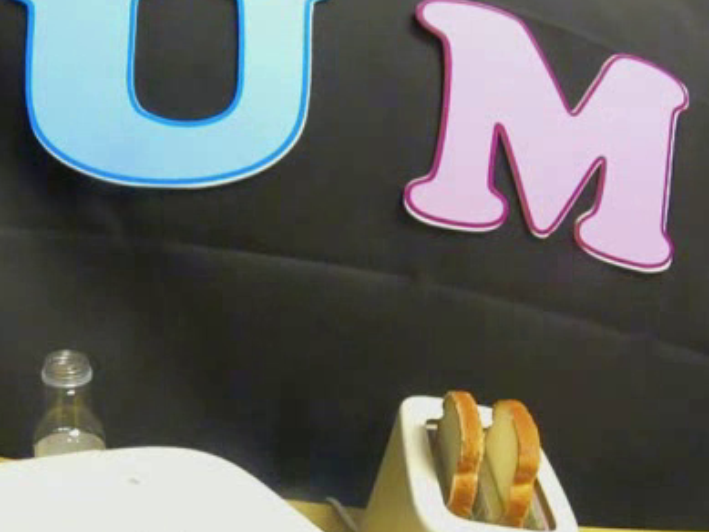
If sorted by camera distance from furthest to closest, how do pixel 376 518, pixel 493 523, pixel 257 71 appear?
pixel 257 71 → pixel 376 518 → pixel 493 523

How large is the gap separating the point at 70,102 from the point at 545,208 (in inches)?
19.50

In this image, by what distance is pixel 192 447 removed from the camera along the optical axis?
1.946ft

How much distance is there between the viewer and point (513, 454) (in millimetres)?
364

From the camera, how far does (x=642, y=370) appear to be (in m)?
0.668

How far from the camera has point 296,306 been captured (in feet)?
1.930

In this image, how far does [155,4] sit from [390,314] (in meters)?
0.426

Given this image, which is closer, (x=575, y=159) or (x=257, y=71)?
(x=257, y=71)

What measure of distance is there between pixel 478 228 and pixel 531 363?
17.8 cm

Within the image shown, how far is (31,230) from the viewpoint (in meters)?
0.522

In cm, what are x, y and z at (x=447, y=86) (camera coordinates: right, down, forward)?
(10.9, -21.2, 58.2)

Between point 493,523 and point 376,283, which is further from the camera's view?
point 376,283

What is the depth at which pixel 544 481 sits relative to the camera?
0.386m

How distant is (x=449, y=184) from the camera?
59.9cm

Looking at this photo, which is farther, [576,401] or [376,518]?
[576,401]

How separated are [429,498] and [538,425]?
363mm

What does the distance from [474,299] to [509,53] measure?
1.006ft

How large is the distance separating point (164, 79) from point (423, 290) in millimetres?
346

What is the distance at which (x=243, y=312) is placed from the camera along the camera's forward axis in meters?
0.580

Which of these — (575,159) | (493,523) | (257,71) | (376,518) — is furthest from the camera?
(575,159)

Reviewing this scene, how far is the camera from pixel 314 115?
56.7 cm

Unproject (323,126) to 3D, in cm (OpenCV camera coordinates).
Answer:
(-2.1, -15.7, 57.0)

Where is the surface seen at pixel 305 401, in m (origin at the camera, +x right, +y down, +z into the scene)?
(-0.051, 0.163, 0.607)
